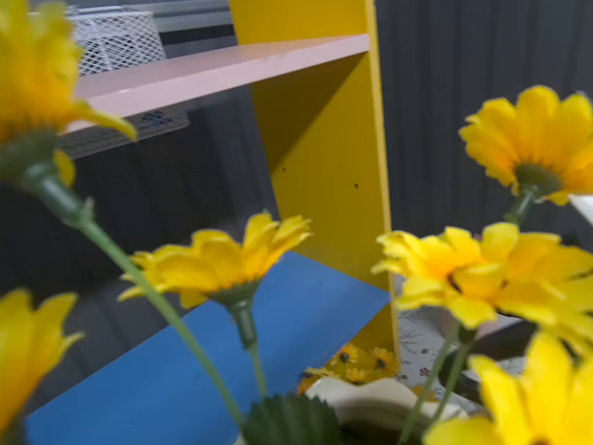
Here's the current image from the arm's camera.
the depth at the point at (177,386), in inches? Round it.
16
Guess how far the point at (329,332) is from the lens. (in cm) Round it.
41
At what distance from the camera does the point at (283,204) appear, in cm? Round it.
56
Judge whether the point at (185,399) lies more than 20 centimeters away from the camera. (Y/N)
Y
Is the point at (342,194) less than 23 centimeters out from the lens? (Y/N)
N
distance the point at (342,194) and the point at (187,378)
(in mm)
257
